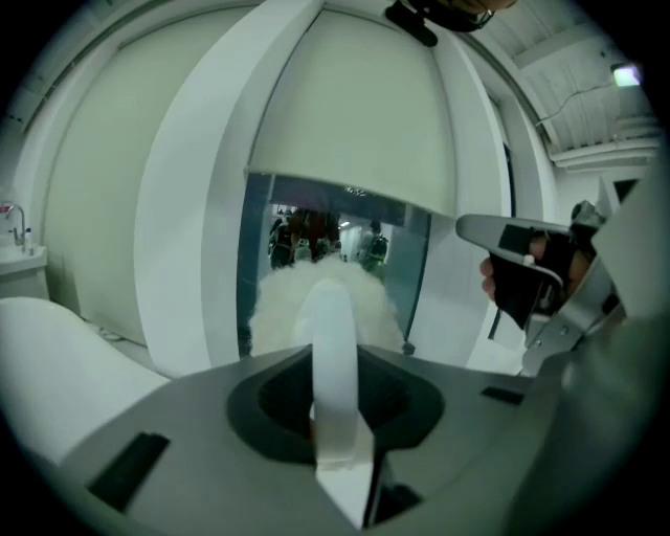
[request] Which of the two, pixel (x=478, y=304) or pixel (x=412, y=310), is further from the camera?
[reply] Pixel (x=412, y=310).
[request] Which one is less deep in the scene, pixel (x=251, y=139) or pixel (x=433, y=179)?
[reply] Pixel (x=251, y=139).
[request] which one closer to camera, pixel (x=304, y=132) or pixel (x=452, y=337)?
[reply] Pixel (x=304, y=132).
[request] In this picture, how far from the camera is pixel (x=424, y=151)? I need it in millimetres.
[reply] ~474 mm.
